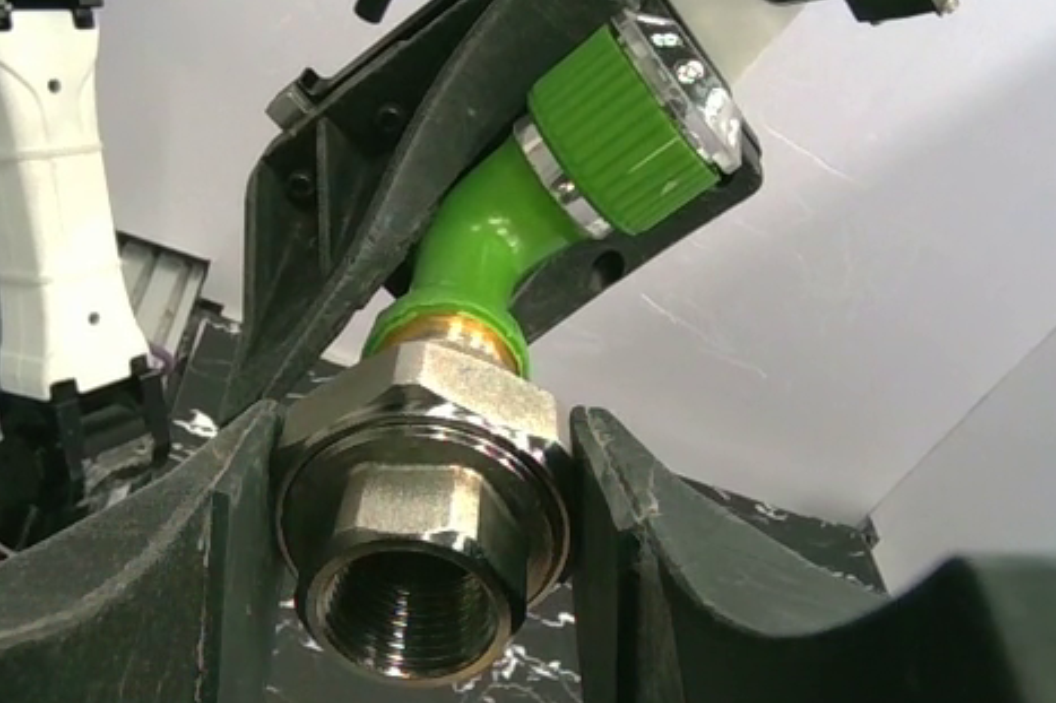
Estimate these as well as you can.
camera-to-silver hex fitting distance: 120 mm.
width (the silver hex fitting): 37 mm.
